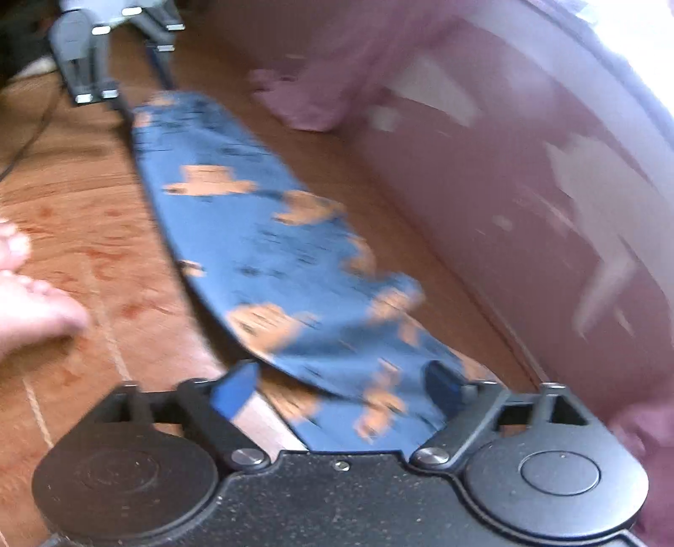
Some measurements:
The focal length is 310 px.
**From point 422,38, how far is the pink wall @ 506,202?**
15.0 inches

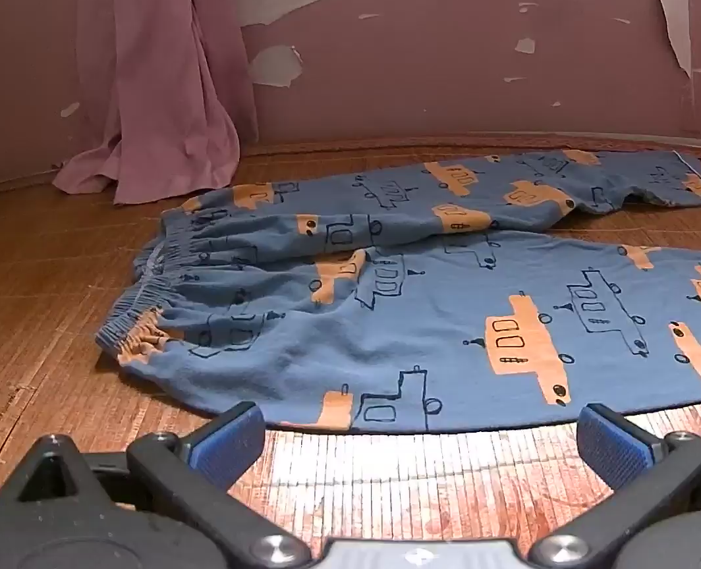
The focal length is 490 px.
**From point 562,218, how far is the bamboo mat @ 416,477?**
11.1 inches

